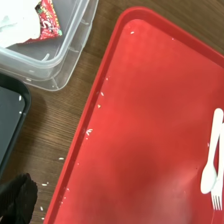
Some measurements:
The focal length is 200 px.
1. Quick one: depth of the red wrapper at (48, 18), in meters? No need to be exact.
I'd say 0.27 meters.
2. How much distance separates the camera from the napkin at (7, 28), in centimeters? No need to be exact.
25 centimeters.
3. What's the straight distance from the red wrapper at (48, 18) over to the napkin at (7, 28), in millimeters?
~50 millimeters
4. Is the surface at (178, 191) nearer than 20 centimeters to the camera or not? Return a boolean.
false
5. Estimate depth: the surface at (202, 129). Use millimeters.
Estimated at 356 millimeters.
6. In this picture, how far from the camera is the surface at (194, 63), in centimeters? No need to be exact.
It's roughly 36 centimeters from the lens.
